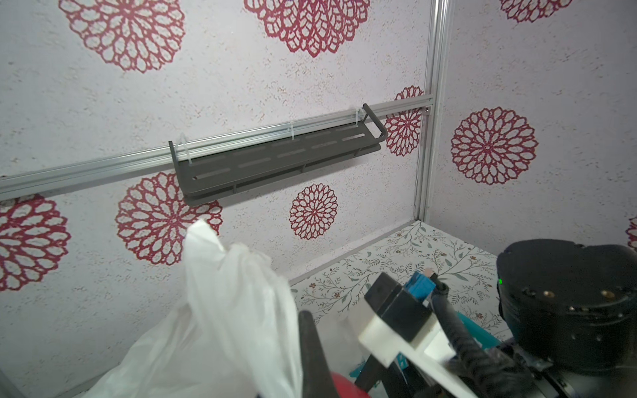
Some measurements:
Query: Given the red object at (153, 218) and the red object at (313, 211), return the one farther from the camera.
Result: the red object at (313, 211)
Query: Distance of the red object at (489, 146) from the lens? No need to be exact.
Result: 0.64 m
